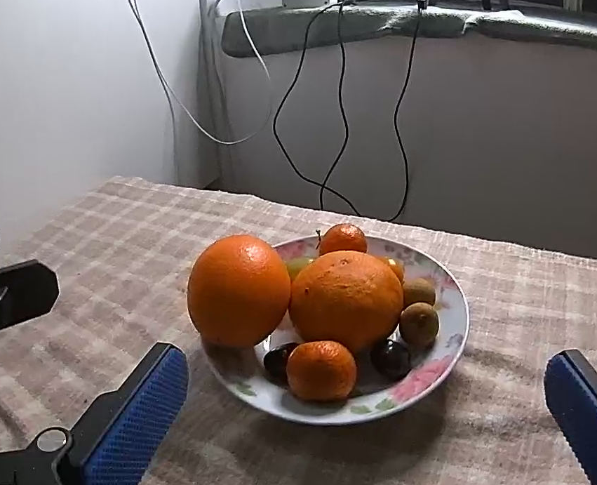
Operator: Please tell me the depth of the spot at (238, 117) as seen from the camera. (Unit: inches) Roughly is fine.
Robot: 31 inches.
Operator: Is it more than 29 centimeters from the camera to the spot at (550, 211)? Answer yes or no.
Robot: Yes.
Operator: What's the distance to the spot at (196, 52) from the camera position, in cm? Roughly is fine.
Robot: 72 centimeters.
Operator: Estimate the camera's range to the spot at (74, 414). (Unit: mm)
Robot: 256 millimeters.
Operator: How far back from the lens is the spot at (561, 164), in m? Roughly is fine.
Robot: 0.55 meters.
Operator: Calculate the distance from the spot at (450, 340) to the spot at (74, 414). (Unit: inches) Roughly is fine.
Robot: 10 inches.
